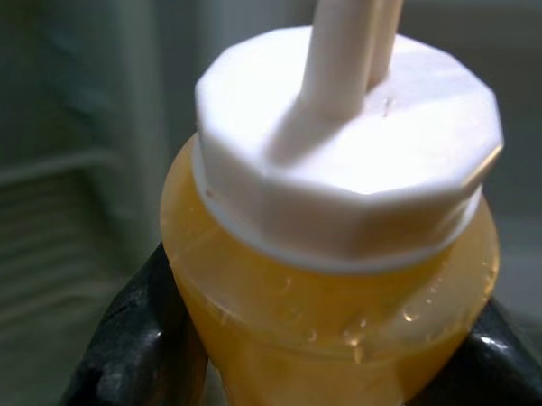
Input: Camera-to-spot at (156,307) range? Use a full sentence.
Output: The distance between the camera and the spot at (156,307) comes out to 0.060 m.
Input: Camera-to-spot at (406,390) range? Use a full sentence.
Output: The distance between the camera and the spot at (406,390) comes out to 0.062 m.
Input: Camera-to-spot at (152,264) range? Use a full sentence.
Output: The distance between the camera and the spot at (152,264) comes out to 0.065 m.
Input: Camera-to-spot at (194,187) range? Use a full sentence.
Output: The distance between the camera and the spot at (194,187) comes out to 0.061 m.
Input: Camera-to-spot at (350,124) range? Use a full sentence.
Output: The distance between the camera and the spot at (350,124) comes out to 0.055 m.
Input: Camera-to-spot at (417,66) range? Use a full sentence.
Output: The distance between the camera and the spot at (417,66) comes out to 0.062 m.
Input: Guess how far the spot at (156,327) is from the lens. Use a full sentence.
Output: The distance from the camera to the spot at (156,327) is 0.058 m.
